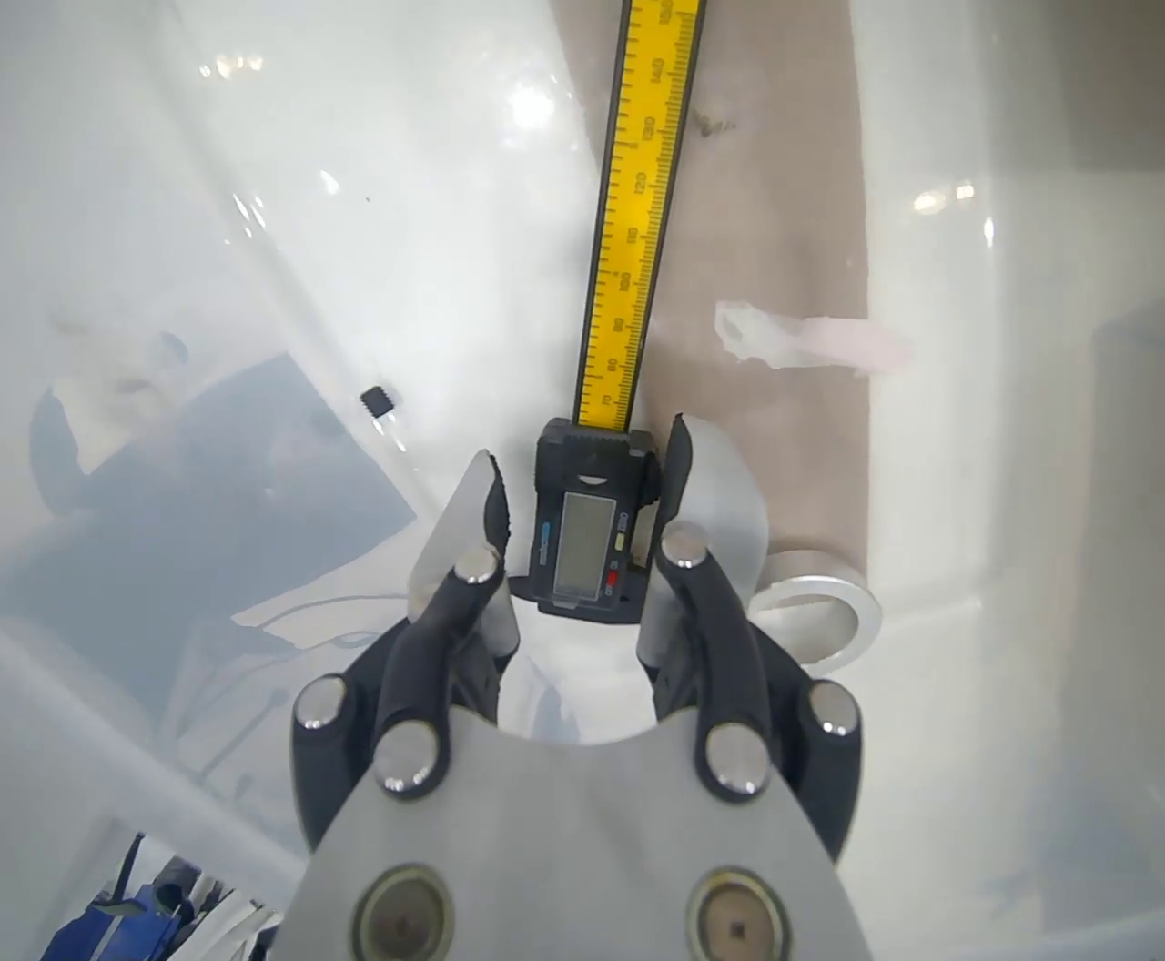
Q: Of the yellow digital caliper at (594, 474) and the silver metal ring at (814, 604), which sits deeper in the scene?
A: the silver metal ring
